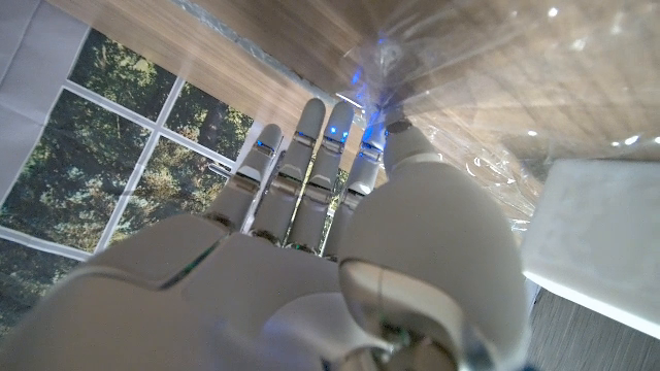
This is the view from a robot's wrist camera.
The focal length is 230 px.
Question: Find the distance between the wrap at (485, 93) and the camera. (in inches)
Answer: 3.6 inches or so.

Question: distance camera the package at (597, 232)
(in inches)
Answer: Close to 3.5 inches.

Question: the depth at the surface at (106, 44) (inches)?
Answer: I'd say 12.7 inches.

